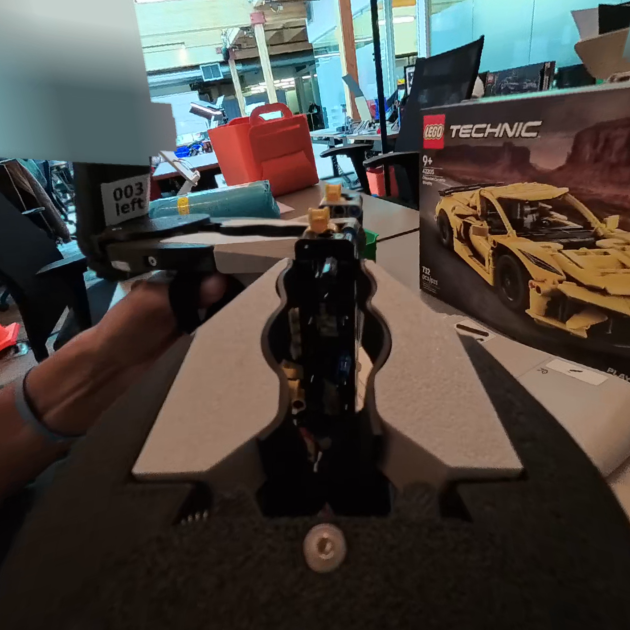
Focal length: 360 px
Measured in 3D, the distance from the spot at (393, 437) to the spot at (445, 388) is 0.7 inches.
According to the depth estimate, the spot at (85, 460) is 2.7 inches from the camera.
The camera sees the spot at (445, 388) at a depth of 3.1 inches.
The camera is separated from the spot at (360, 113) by 136.5 inches.
